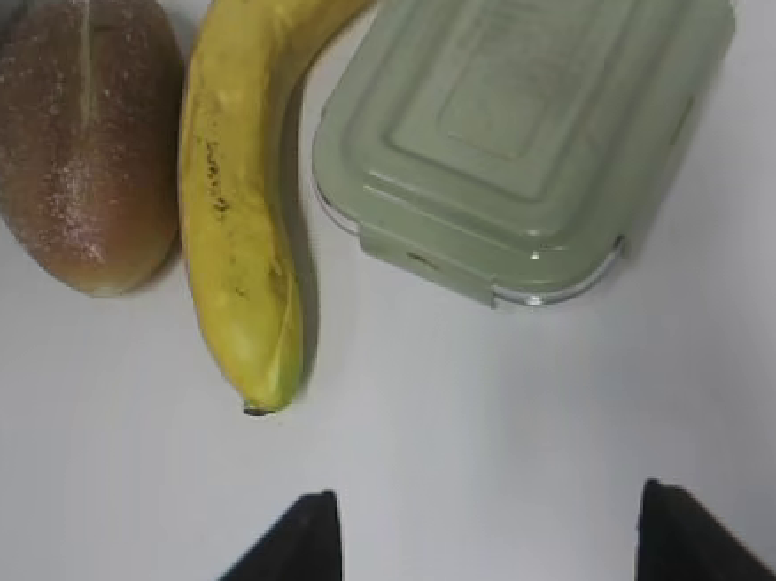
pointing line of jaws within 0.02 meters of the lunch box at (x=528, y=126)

no

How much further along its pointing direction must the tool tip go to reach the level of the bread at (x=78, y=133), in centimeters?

18.9

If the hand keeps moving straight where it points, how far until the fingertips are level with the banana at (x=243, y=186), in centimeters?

19.4

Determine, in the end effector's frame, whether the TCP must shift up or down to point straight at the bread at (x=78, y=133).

up

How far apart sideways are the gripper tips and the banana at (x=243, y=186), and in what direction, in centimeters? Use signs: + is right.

-7.8

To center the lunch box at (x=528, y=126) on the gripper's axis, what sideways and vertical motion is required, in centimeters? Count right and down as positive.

(1.6, -3.2)

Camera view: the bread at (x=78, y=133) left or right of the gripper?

left

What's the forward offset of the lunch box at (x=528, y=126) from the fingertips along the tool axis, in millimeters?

165

